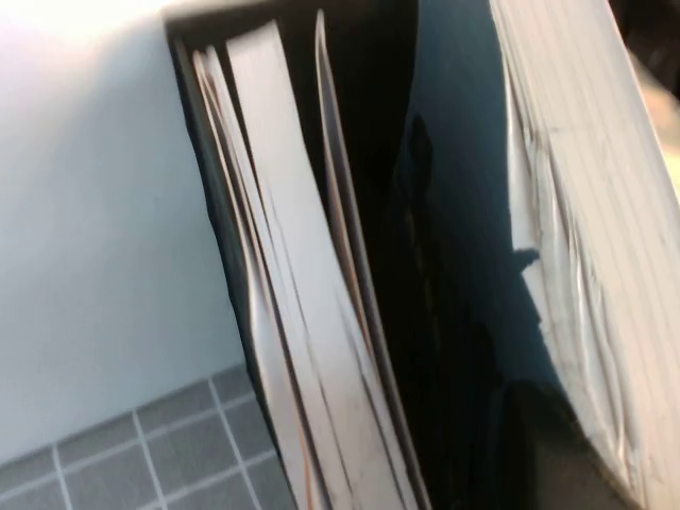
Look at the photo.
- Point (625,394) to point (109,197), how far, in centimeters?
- The vector from point (625,394) to point (109,197) has a length of 25 cm.
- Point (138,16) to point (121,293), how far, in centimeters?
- The vector from point (138,16) to point (121,293) has a length of 17 cm.
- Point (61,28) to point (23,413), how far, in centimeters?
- The vector from point (61,28) to point (23,413) has a length of 29 cm.
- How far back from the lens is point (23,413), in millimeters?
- In this image, the depth of point (23,413) is roughly 414 mm.
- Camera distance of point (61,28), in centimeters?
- The camera is separated from point (61,28) by 22 cm.
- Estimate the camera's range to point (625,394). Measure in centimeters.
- The distance from the camera to point (625,394) is 9 cm.
